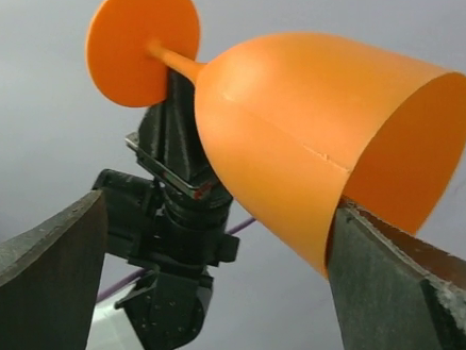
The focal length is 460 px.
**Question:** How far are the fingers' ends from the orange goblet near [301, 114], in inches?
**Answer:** 1.5 in

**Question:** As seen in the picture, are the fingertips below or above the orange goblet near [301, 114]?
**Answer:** below

